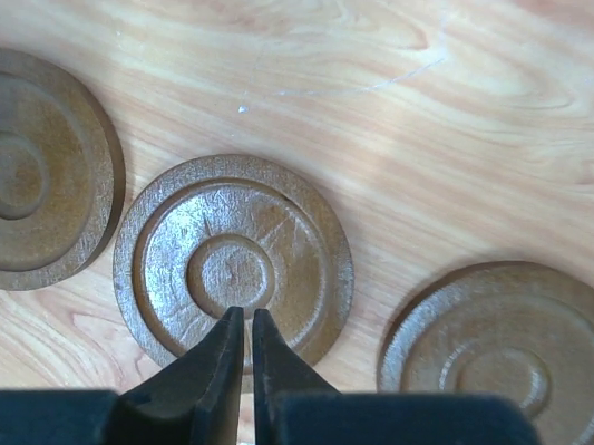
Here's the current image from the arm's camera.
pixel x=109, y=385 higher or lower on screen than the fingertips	Lower.
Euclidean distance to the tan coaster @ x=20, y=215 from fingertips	13 centimeters.
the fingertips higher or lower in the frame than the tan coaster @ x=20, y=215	Lower.
